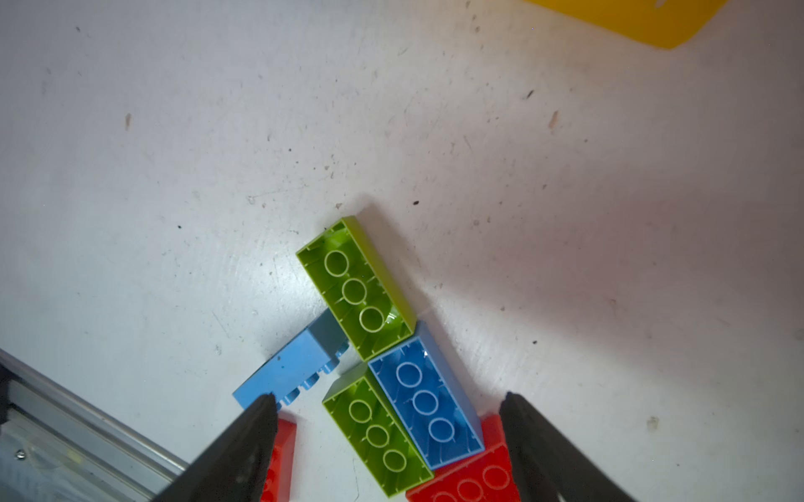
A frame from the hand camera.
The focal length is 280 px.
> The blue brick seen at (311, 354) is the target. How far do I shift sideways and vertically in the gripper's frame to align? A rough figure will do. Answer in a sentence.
You'd move 36 millimetres left and 21 millimetres down.
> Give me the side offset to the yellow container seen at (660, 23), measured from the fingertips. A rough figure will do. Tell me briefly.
Probably 92 millimetres right.
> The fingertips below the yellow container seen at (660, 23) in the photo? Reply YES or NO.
YES.
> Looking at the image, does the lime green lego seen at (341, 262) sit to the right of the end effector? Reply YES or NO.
NO
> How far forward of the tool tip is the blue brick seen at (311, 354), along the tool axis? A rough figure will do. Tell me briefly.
The blue brick seen at (311, 354): 44 millimetres.
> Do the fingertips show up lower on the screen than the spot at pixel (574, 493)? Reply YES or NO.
NO.
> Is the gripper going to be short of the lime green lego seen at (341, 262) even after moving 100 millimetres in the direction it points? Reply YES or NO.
NO
